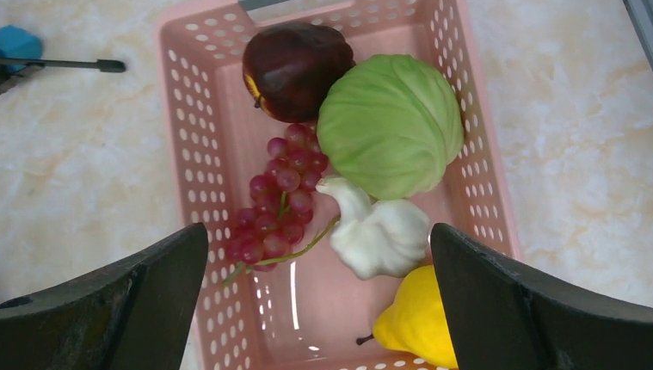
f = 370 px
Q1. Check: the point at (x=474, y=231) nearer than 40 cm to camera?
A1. Yep.

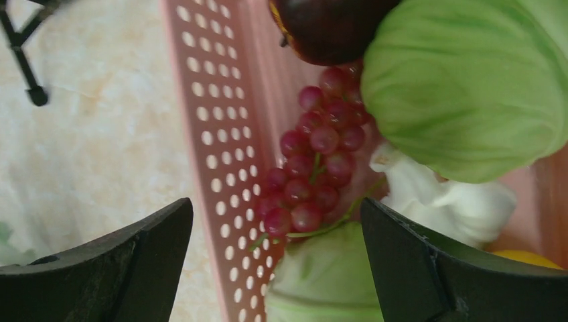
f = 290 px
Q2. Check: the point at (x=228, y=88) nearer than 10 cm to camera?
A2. Nope.

